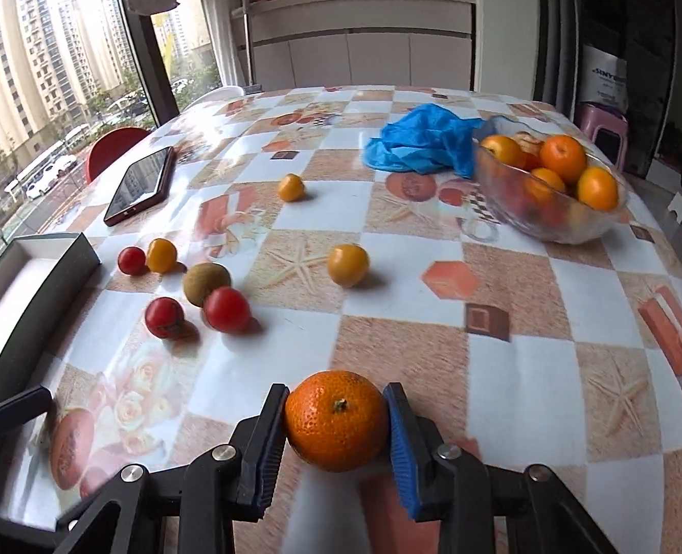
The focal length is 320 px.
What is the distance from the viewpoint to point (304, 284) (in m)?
0.173

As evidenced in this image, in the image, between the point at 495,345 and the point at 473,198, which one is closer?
the point at 495,345

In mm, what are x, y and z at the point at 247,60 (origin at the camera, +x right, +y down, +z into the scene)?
(-457, -1114, 1267)

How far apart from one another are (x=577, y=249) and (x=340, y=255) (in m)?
0.170

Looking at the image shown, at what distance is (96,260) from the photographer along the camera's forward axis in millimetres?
212

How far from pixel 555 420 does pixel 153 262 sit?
0.245 m

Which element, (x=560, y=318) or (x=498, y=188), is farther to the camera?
(x=498, y=188)

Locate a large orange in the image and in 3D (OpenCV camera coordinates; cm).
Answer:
(337, 428), at (-0.1, 4.6, 8.8)

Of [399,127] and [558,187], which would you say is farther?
[399,127]

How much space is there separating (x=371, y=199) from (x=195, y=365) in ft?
0.531

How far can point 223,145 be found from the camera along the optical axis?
1.154 ft

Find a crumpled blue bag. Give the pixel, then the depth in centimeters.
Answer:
[419, 138], 23.9 centimeters

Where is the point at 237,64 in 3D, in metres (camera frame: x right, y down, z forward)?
(-0.511, -1.114, 1.284)

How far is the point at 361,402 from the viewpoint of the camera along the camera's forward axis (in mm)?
94

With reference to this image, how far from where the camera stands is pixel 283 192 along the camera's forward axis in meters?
0.226

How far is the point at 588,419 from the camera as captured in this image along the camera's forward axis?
0.102m

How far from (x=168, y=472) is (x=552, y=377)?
0.160 meters

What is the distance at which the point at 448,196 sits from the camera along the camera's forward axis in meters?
0.224

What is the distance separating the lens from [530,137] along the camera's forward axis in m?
0.207
